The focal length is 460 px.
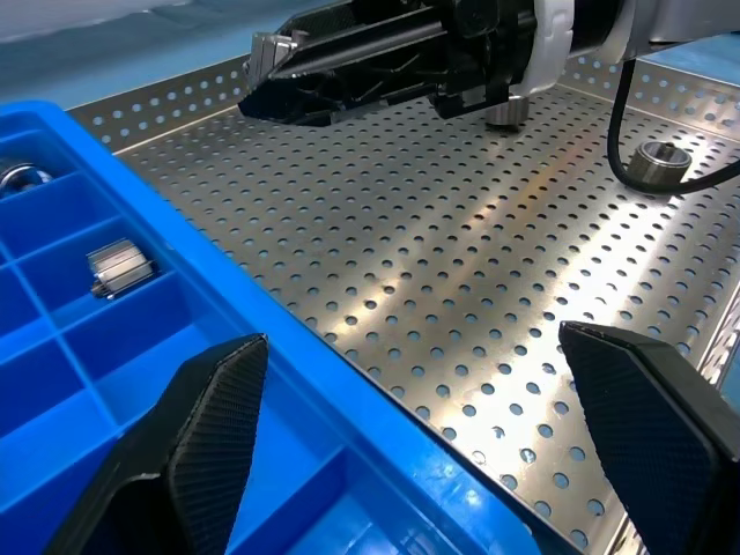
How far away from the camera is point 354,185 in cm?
38.7

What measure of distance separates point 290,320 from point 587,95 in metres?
0.49

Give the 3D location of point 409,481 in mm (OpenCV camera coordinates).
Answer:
(11, 55, 124)

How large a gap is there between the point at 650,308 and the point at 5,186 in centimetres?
39.2

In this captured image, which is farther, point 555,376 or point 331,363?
point 555,376

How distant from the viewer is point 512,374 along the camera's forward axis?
254mm

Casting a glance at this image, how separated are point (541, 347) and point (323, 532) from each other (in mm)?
161

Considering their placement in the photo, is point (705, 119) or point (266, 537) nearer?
point (266, 537)

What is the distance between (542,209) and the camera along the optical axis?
36.2 cm

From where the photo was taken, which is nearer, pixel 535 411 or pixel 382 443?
pixel 382 443

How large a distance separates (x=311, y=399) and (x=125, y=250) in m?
0.15

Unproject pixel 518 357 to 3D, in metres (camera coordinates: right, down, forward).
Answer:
(0.085, 0.044, 0.261)

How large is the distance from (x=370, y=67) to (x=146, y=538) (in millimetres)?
130

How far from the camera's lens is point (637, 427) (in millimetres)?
75

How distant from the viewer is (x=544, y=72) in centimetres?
15.5

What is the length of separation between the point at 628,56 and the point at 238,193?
295 millimetres

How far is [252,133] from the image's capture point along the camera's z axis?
44.7 cm

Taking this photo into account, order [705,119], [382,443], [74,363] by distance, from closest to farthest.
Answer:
[382,443]
[74,363]
[705,119]

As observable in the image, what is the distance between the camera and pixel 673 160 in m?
0.37

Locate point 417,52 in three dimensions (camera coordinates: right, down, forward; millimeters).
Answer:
(15, -72, 142)

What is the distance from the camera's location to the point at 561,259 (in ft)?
1.06

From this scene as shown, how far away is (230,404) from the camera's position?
0.266 feet

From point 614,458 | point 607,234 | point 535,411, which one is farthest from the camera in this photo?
point 607,234
